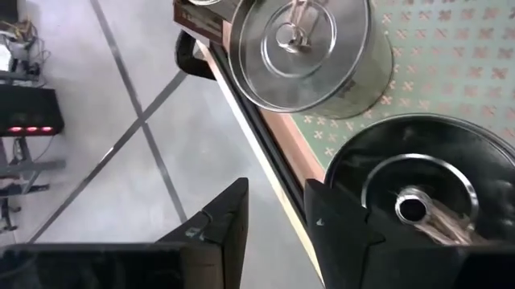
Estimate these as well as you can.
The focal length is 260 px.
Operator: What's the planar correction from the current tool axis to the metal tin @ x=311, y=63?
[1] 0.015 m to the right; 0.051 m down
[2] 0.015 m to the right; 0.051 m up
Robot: 2
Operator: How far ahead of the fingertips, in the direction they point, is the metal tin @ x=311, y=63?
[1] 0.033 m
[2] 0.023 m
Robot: 1
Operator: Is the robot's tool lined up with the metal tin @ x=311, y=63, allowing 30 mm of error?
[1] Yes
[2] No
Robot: 2
